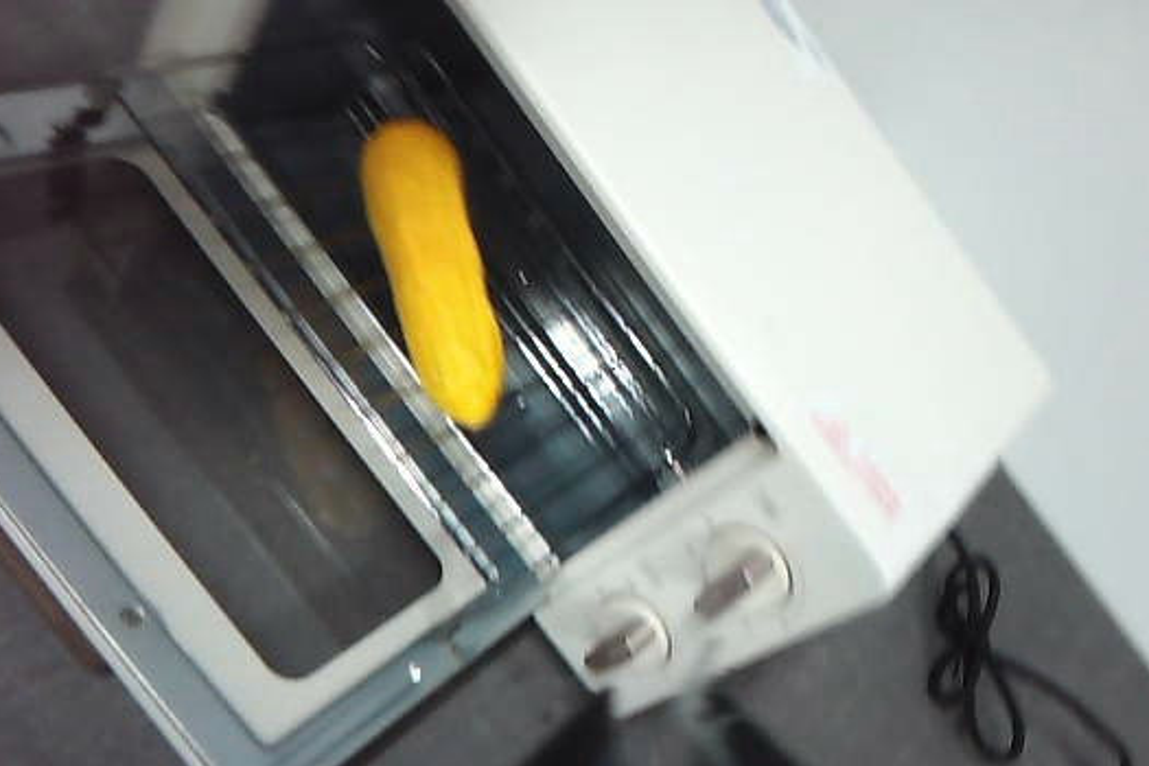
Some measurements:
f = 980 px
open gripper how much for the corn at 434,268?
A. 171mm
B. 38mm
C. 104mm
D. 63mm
B. 38mm
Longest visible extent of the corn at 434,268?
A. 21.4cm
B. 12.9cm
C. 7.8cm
B. 12.9cm
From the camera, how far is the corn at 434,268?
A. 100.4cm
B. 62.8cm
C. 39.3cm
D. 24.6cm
C. 39.3cm
